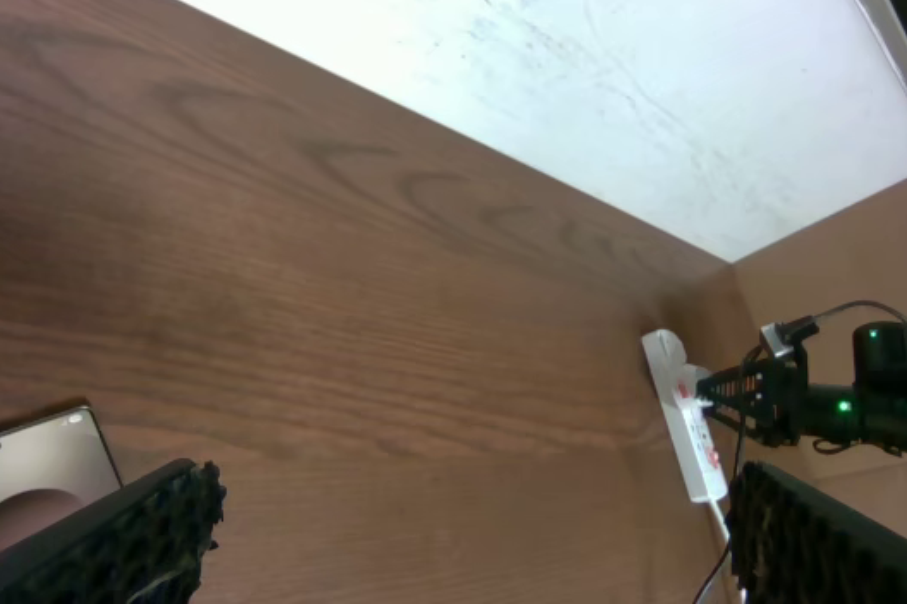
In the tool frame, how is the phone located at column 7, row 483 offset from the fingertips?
Left by 0.204 metres / down by 0.108 metres / forward by 0.109 metres
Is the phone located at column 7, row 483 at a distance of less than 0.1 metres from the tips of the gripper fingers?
No
